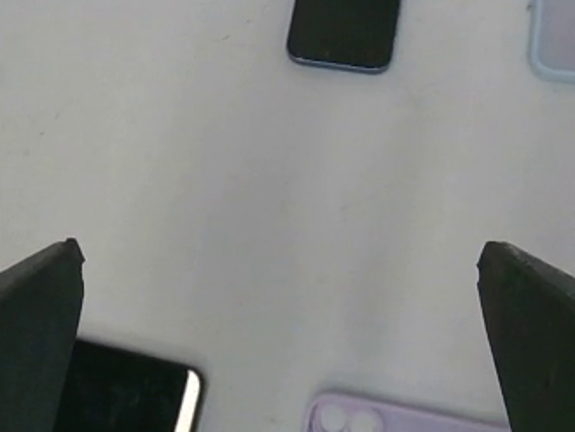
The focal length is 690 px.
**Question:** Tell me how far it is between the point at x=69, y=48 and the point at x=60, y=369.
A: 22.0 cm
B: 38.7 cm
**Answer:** B

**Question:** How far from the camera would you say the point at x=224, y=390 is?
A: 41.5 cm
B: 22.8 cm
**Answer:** A

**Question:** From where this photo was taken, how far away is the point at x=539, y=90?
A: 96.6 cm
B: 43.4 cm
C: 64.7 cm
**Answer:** B

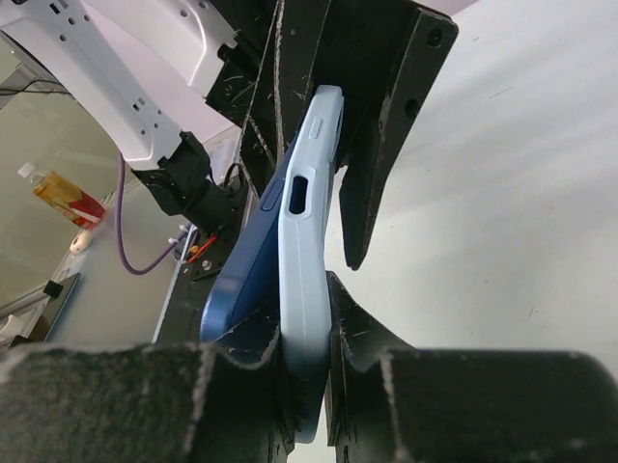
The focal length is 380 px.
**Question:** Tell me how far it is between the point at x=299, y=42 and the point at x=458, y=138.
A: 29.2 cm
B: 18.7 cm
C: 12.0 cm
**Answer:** A

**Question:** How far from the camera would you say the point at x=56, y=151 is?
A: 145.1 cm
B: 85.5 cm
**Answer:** A

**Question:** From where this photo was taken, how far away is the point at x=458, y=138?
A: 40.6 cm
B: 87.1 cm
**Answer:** A

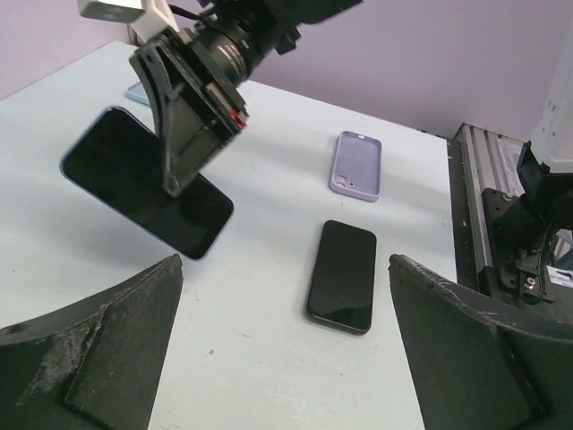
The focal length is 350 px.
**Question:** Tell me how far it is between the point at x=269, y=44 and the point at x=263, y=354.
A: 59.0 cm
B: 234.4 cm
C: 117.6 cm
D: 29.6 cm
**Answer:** D

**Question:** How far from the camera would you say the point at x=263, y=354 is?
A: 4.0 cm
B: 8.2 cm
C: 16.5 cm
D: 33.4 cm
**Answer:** D

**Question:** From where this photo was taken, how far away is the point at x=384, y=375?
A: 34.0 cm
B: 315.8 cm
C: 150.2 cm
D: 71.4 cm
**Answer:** A

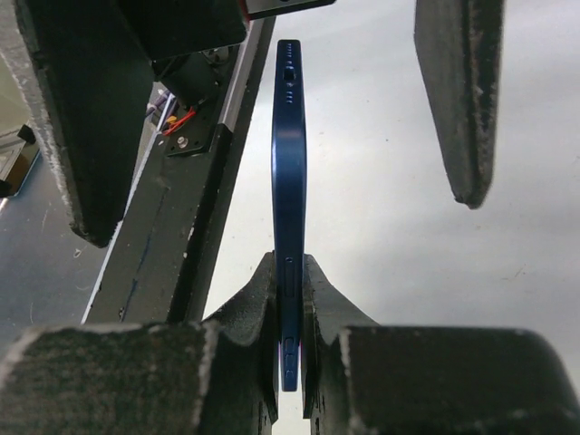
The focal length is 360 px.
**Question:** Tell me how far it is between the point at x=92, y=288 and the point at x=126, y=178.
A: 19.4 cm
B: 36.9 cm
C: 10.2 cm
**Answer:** B

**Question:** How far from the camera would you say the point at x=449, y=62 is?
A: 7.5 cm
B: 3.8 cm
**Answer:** A

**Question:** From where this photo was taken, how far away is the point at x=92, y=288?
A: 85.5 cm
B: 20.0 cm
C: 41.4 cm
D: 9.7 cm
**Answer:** C

